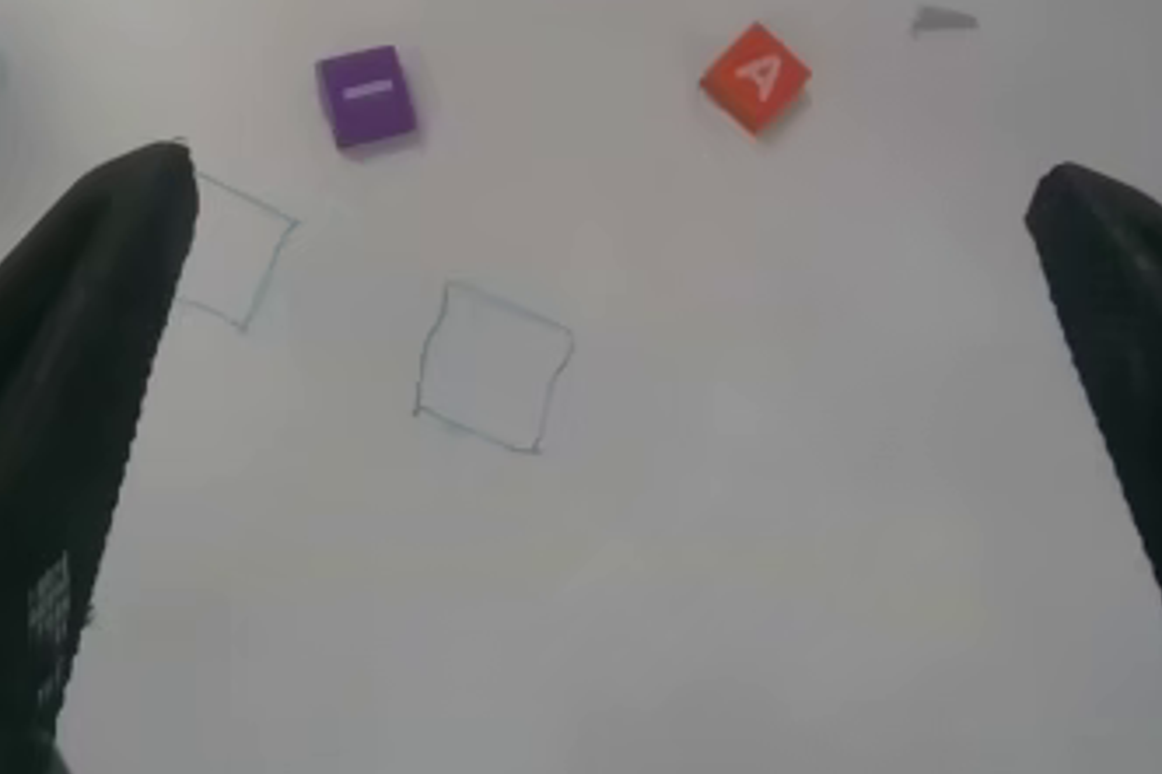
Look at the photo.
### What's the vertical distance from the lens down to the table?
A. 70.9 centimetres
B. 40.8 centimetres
B

